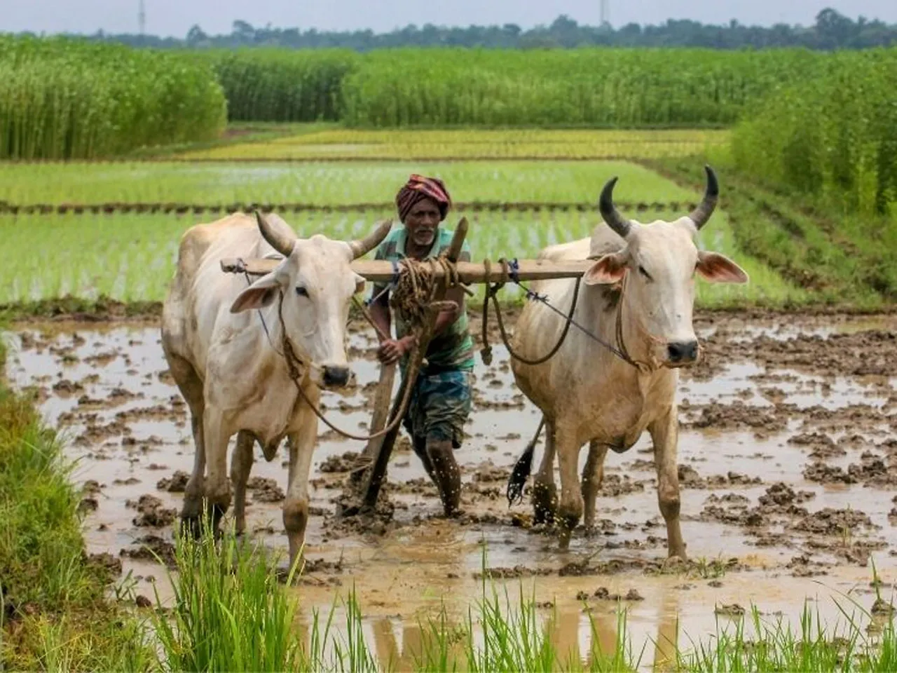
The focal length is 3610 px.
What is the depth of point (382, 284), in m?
13.258
